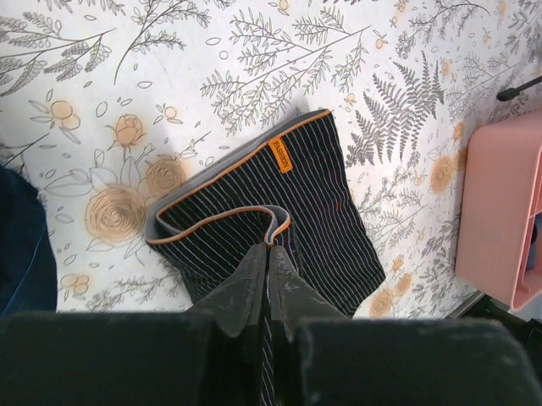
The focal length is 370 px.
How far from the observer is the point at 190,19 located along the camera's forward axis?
0.23 m

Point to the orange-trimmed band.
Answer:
(236,166)

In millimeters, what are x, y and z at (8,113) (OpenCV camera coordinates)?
(-142, -48, 195)

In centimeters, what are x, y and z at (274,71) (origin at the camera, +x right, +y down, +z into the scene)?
(0.3, -10.0, 27.8)

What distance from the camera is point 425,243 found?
457mm

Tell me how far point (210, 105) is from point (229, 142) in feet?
0.10

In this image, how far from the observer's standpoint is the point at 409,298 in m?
0.47

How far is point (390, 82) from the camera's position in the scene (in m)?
0.35

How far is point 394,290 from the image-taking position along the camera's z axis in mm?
445

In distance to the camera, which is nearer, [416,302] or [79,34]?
[79,34]

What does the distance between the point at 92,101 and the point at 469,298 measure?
0.59 metres

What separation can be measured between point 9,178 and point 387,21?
316mm

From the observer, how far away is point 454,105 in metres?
0.42

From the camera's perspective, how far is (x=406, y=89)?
1.197ft

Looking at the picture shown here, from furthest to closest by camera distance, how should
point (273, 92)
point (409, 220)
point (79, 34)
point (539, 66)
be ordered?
point (539, 66) > point (409, 220) > point (273, 92) > point (79, 34)

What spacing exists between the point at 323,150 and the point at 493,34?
0.29 m

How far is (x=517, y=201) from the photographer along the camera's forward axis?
41.1 centimetres

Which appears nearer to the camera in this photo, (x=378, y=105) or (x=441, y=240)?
(x=378, y=105)
